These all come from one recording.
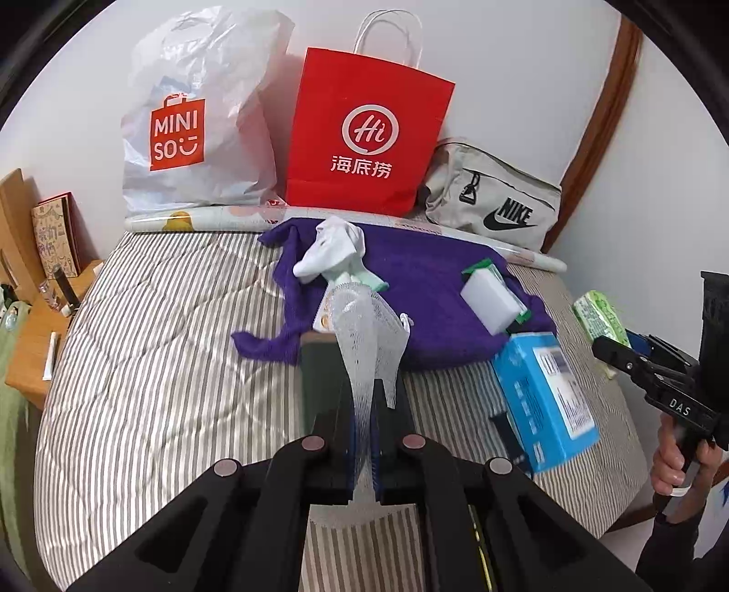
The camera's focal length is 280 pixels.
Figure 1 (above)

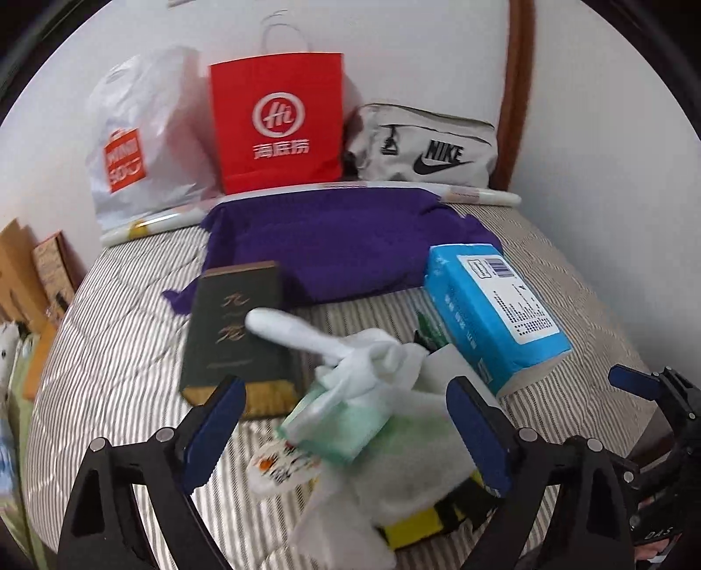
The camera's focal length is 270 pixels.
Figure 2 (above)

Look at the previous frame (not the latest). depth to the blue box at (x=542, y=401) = 23 cm
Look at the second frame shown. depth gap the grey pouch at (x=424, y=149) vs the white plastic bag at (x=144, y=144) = 16 cm
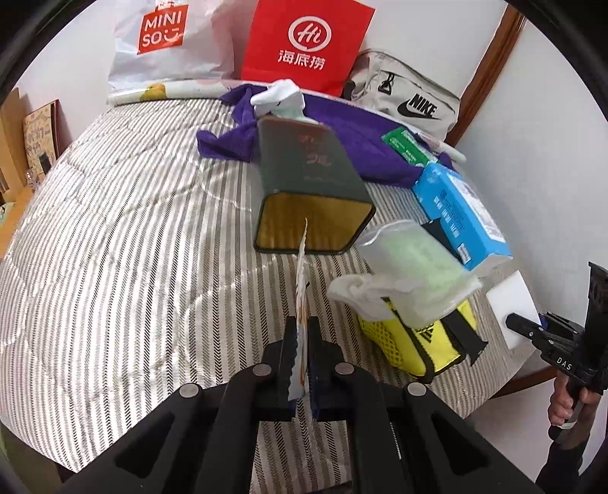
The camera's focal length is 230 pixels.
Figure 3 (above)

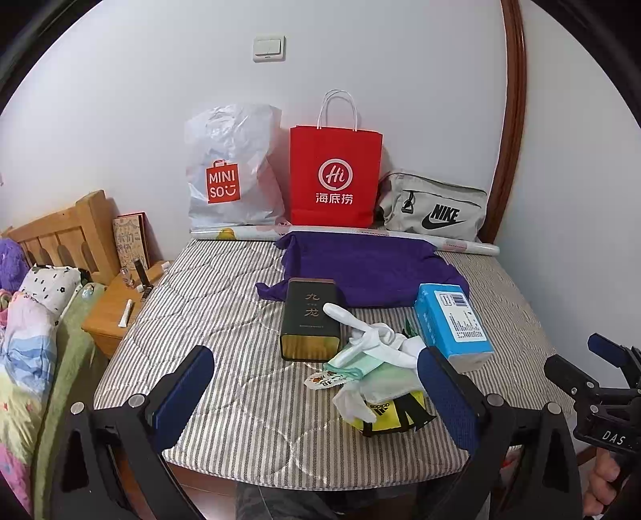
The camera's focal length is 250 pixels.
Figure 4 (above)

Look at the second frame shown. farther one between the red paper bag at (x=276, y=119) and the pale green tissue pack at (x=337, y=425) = the red paper bag
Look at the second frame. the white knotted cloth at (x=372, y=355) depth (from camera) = 16 cm
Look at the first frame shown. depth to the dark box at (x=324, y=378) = 20 cm
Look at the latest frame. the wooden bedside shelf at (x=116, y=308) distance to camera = 60 cm
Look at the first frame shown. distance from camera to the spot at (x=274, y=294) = 32 cm
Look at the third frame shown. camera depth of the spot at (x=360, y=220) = 17 cm
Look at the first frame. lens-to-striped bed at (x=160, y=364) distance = 22 cm
